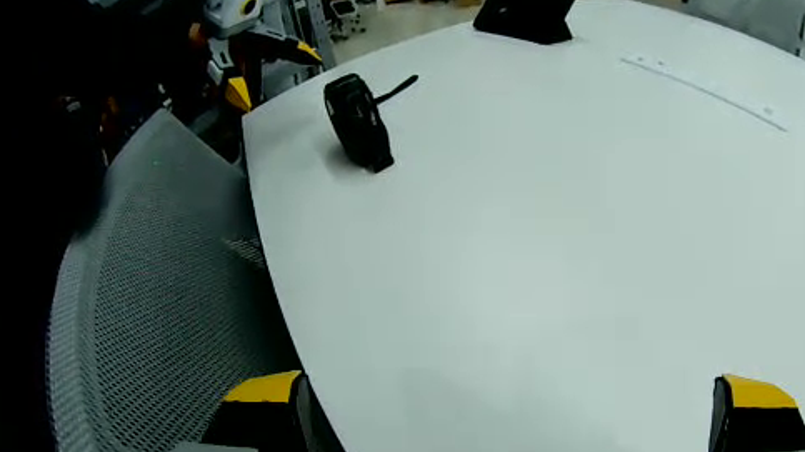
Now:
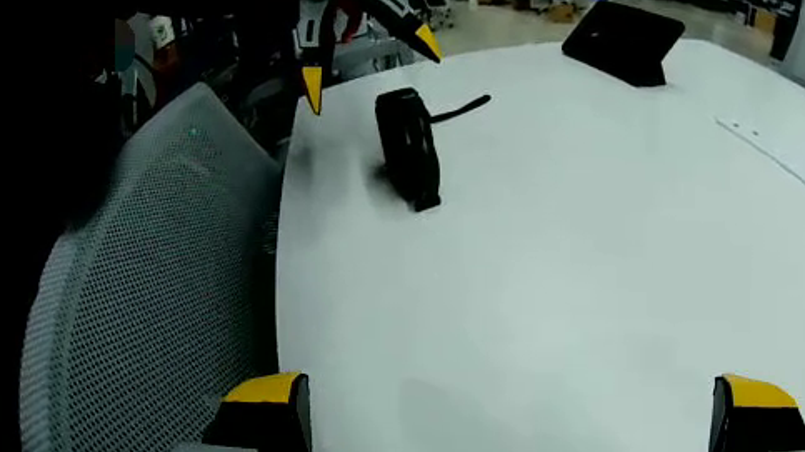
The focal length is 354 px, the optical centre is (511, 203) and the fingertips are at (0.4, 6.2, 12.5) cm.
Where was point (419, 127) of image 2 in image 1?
[366, 102]
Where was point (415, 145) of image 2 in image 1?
[365, 118]
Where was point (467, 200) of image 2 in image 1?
[417, 171]
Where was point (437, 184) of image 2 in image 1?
[388, 149]
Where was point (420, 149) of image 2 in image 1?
[370, 121]
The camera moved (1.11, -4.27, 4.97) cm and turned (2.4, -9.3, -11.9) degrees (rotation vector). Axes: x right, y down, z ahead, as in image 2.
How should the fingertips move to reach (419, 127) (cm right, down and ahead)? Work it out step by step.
In image 1: (366, 102)
Lens distortion: too large to triangulate
Depth by eye ≈ 30.5 cm
Right of the camera ≈ -8.3 cm
Down from the camera ≈ -6.8 cm
Offset = (right, down, depth) − fingertips = (-8.3, -6.8, 30.5) − (0.4, 6.2, 12.5) = (-8.7, -13.0, 18.0) cm
Would the fingertips close on that exact spot? no
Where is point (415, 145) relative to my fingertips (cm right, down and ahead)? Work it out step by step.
In image 1: (365, 118)
Lens distortion: too large to triangulate
Depth by eye ≈ 30.2 cm
Right of the camera ≈ -8.4 cm
Down from the camera ≈ -5.1 cm
Offset = (right, down, depth) − fingertips = (-8.4, -5.1, 30.2) − (0.4, 6.2, 12.5) = (-8.8, -11.3, 17.7) cm
Would the fingertips close on that exact spot? no
